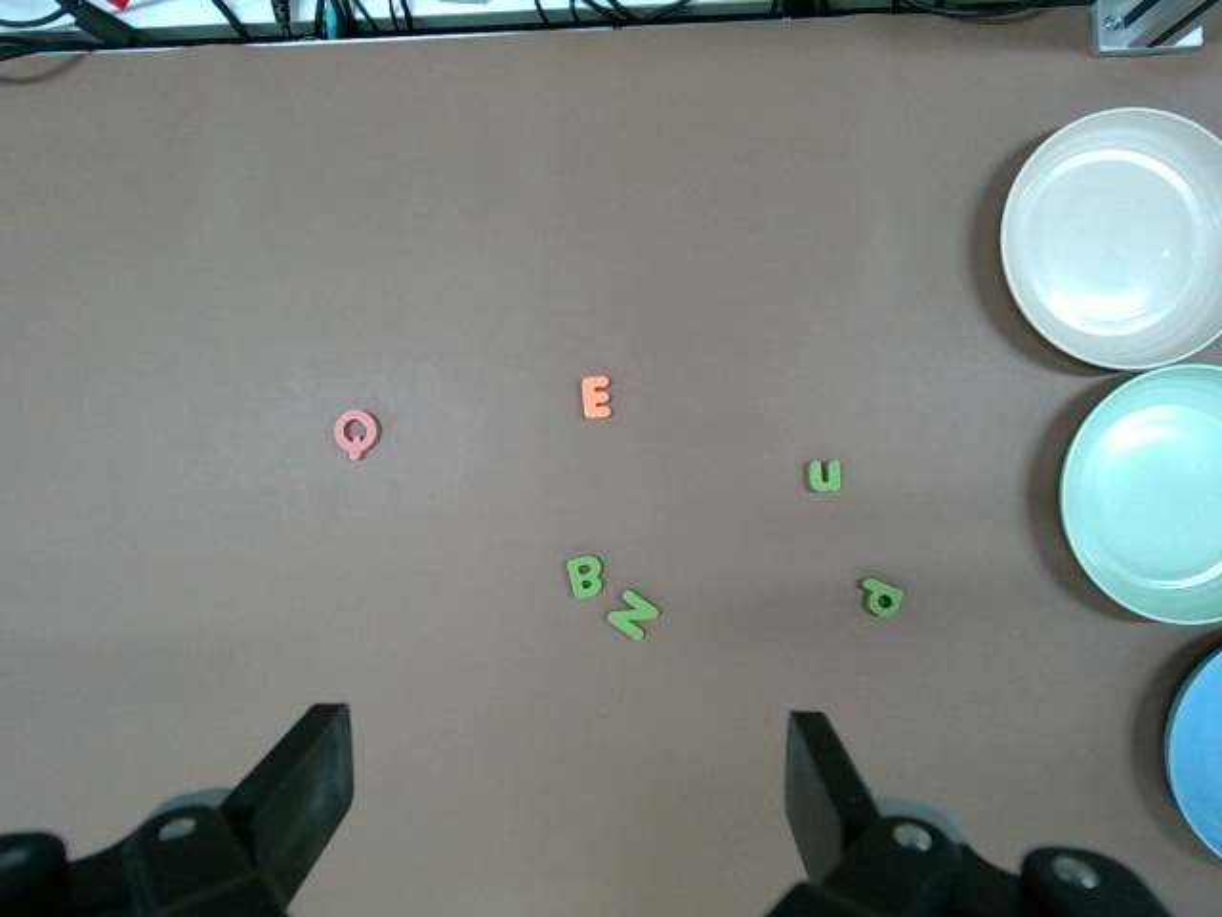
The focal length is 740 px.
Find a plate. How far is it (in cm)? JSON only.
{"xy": [1114, 209], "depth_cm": 57.4}
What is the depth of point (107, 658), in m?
0.580
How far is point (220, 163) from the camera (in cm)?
57.8
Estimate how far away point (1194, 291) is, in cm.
57.0
